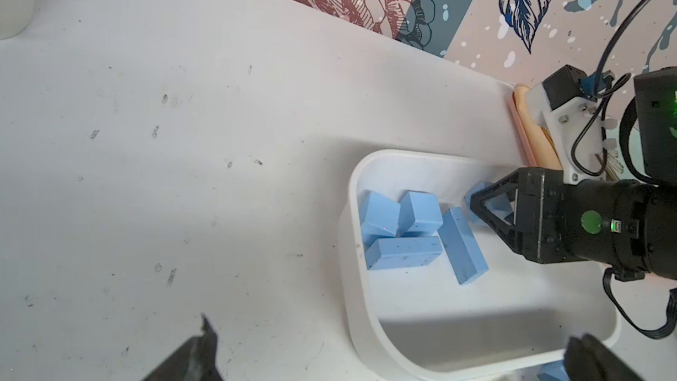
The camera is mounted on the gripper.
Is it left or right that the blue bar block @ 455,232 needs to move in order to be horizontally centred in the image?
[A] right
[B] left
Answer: [B] left
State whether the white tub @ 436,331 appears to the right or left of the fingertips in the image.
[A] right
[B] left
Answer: [A] right
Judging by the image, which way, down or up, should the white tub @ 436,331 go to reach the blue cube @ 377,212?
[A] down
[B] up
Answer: [B] up
